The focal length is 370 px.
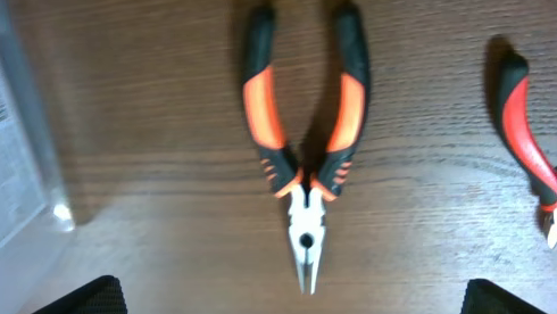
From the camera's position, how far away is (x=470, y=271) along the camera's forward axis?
21.3 cm

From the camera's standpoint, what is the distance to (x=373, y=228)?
0.687 ft

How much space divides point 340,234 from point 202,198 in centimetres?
8.3

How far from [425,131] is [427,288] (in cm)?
10.7

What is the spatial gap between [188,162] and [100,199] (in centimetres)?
6.8

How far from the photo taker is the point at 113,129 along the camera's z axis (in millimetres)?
206

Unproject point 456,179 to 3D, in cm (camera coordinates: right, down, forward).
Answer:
(9.2, 1.2, 18.7)

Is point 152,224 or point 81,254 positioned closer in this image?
point 152,224

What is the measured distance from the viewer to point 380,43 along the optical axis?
0.536 feet

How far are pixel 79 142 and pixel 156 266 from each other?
9.6cm

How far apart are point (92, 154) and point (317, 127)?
131 millimetres

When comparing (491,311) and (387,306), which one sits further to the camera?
(387,306)

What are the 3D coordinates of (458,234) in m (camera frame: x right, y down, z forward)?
(0.102, 0.044, 0.202)

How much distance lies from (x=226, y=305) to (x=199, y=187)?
98 mm

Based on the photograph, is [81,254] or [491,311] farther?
[81,254]

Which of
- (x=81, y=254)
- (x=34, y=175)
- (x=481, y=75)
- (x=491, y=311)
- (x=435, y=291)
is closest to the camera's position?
(x=491, y=311)

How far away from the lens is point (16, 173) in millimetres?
182

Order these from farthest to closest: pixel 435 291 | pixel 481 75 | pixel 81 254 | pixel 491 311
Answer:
pixel 81 254 → pixel 435 291 → pixel 481 75 → pixel 491 311

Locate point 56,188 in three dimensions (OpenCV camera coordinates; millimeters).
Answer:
(-135, 19, 228)

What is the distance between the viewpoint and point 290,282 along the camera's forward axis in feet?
0.784

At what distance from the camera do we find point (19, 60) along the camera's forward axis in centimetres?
19.3

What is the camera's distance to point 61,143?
216 mm

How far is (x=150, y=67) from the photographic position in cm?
18.5
